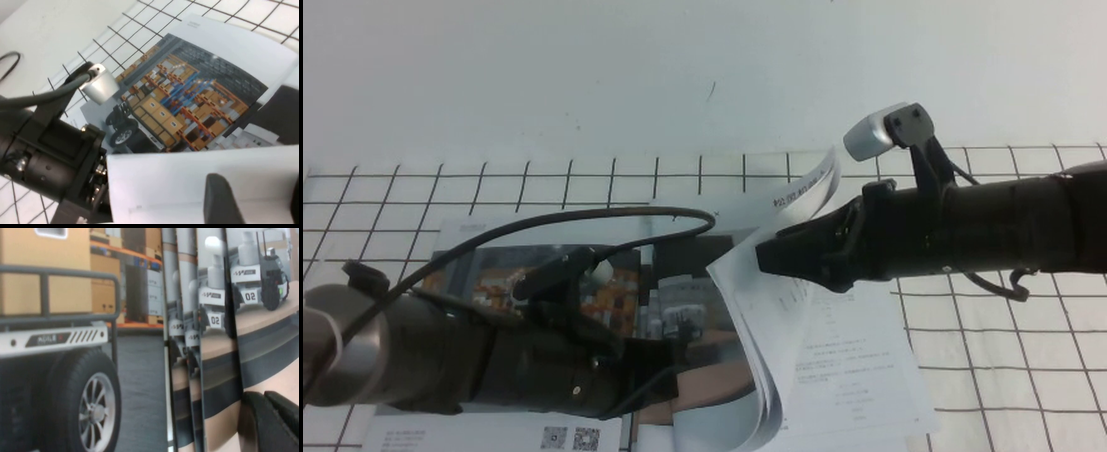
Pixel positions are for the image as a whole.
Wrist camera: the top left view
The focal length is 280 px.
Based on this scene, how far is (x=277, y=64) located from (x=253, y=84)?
0.108 feet

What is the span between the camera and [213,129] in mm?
295

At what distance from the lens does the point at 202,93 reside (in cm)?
32.4

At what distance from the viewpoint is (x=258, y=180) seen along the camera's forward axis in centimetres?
14.2

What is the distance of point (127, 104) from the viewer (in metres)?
0.38

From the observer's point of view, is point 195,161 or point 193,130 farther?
point 193,130

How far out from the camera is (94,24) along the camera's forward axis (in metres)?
0.61

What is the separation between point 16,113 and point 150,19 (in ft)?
1.16

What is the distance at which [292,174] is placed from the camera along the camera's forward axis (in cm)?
14.3

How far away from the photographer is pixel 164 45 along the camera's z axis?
43.3 cm

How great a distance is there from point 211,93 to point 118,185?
0.20 m

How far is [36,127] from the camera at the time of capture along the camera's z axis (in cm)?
21.0

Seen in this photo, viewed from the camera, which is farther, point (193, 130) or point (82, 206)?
point (193, 130)

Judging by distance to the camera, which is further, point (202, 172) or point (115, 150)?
point (115, 150)

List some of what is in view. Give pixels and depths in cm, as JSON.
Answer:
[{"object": "white sheet", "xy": [178, 178], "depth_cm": 14.2}]

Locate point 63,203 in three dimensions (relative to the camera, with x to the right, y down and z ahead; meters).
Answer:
(-0.052, 0.052, 0.174)

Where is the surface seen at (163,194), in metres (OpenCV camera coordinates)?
(0.007, 0.038, 0.143)

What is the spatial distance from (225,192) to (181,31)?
0.37 m
